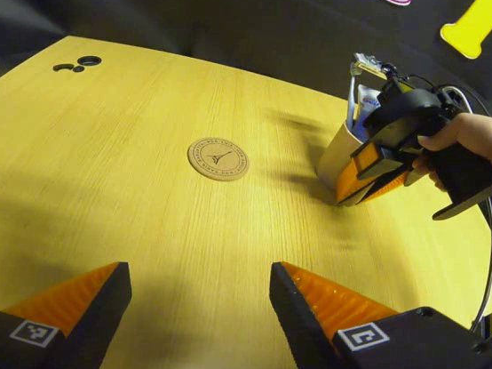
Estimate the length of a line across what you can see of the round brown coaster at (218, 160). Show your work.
Physical size ≈ 8.8 cm
Edges: (189, 159), (247, 159)
Size in the image = 247 - 189 = 58 px
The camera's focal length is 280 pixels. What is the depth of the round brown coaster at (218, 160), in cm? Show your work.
Depth = focal length × physical size / size in the image = 280 × 8.8 / 58 = 42.5 cm
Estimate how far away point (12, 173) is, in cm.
29.6
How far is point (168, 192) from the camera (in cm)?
34.0
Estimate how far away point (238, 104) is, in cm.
55.9
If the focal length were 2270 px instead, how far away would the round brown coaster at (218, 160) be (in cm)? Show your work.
Depth = focal length × physical size / size in the image = 2270 × 8.8 / 58 = 344.4 cm
